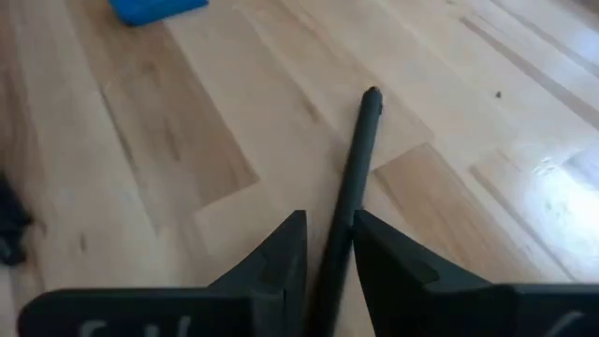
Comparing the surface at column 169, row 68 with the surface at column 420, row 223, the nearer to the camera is the surface at column 420, row 223.
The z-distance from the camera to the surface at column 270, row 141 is 13.7 centimetres.
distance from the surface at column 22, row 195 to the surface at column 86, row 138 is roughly 3.0 centimetres
